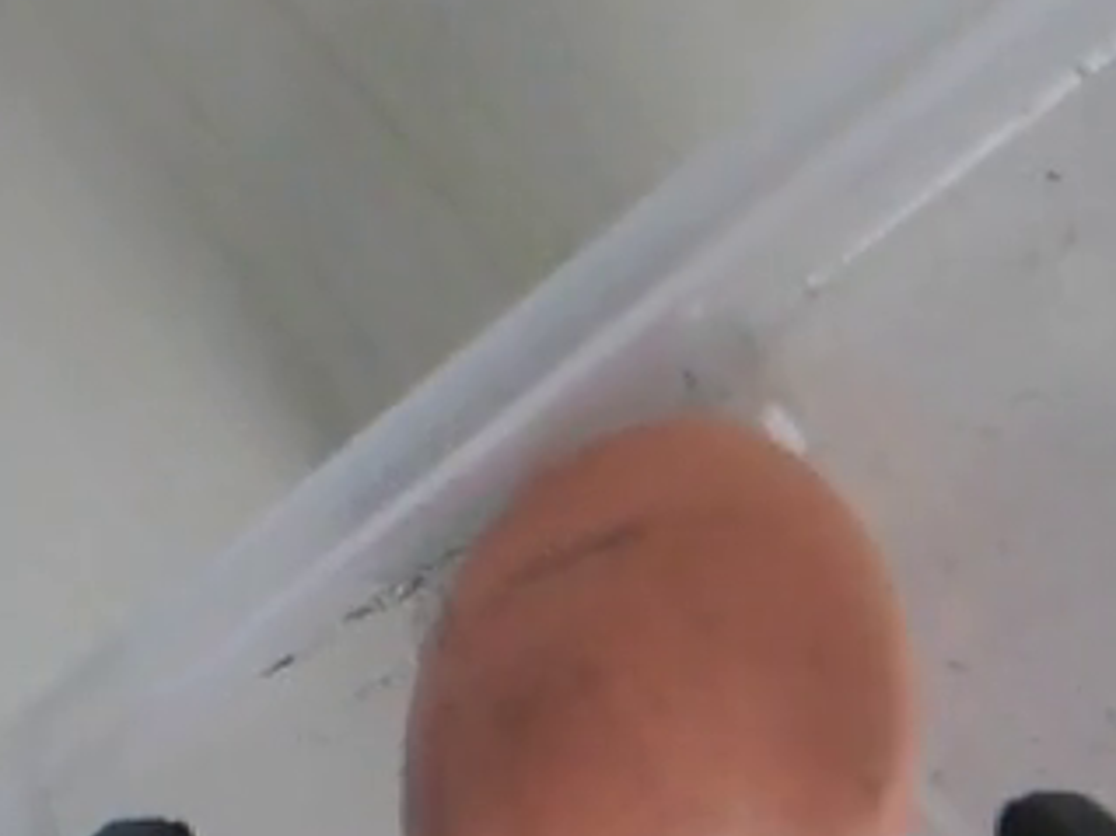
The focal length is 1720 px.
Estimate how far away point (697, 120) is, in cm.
16.1
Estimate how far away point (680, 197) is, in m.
0.16
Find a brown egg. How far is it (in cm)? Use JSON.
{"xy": [659, 736], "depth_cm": 12.7}
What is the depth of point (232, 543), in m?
0.19
